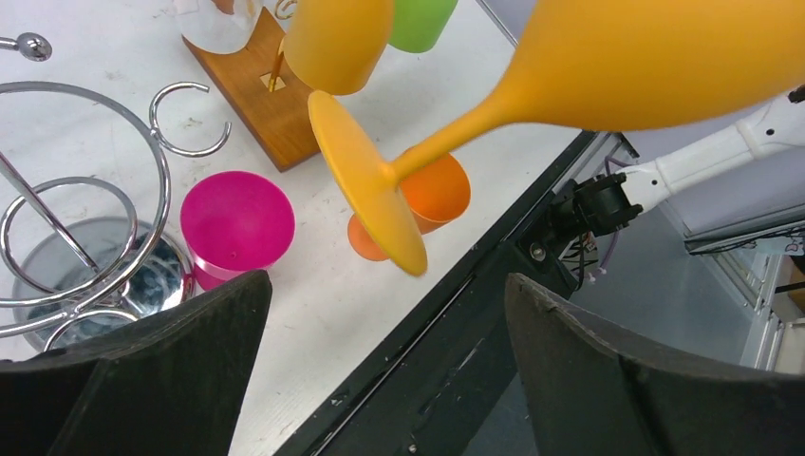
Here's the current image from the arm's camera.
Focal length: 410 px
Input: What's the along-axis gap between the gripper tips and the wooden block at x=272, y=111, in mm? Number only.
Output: 361
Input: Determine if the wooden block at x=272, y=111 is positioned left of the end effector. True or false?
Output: true
